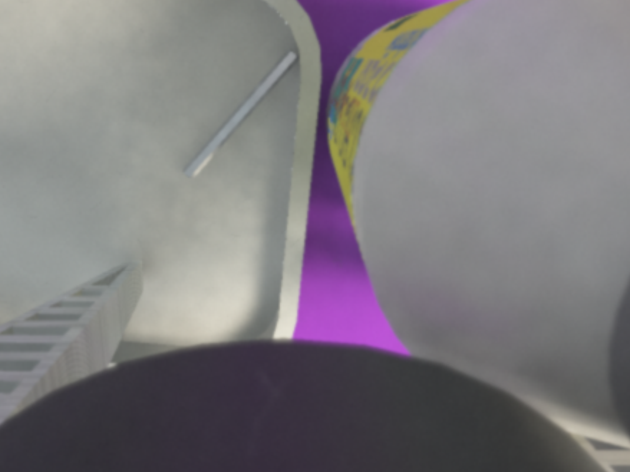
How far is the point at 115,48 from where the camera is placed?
13.8 cm

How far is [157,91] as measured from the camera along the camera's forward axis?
0.142m

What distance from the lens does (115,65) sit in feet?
0.458

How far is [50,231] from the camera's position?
15.5 centimetres

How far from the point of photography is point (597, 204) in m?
0.041
